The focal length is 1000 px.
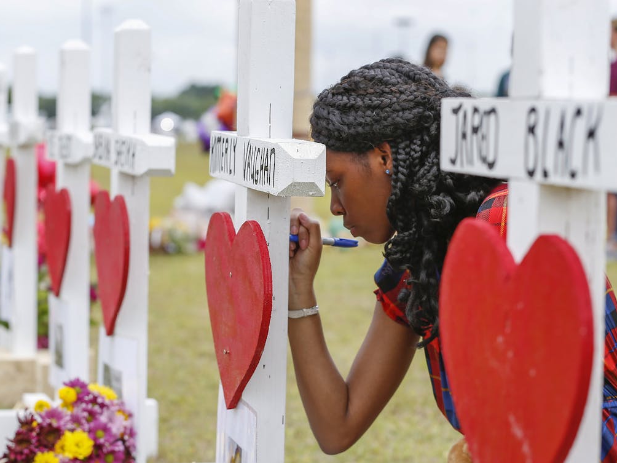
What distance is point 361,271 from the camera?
328 inches

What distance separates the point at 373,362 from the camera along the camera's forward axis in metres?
2.21

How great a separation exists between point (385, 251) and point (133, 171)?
0.92 meters

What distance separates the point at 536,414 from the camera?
1163 mm

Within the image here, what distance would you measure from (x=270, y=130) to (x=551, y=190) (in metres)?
0.91

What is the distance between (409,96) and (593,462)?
0.89 m

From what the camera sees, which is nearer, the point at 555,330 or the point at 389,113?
the point at 555,330

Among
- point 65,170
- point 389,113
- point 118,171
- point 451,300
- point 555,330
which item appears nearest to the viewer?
point 555,330

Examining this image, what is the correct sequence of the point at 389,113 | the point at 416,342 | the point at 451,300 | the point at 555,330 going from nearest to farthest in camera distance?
the point at 555,330 < the point at 451,300 < the point at 389,113 < the point at 416,342

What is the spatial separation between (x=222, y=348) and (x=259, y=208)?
35 cm

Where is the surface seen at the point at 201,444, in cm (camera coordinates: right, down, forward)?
(-40, 81, 381)

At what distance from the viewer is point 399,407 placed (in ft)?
14.3

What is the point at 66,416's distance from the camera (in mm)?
2614

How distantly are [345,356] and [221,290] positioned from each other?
10.5 ft

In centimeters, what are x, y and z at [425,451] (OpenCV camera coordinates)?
(44, 82, 374)

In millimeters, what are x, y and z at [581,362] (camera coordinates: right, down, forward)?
(291, 140, 1069)

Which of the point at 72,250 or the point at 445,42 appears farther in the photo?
the point at 445,42

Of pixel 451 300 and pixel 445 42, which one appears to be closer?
pixel 451 300

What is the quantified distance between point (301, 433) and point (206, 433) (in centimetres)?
38

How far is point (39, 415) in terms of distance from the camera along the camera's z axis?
8.80 feet

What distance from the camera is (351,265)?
869 centimetres

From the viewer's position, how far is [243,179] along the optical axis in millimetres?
2048

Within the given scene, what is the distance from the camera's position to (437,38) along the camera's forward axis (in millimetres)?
8594
